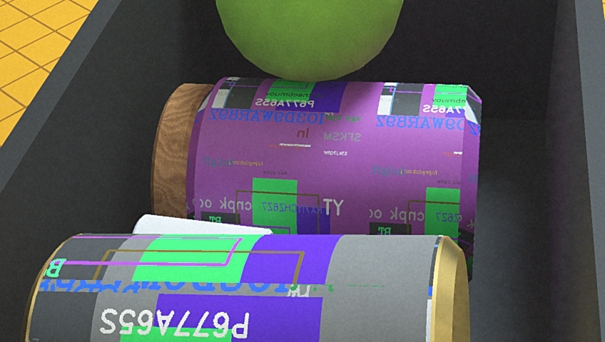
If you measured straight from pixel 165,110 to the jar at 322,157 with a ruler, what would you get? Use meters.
0.071 metres
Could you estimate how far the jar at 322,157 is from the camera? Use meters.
0.359 metres
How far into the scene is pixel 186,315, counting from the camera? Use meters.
0.253 metres
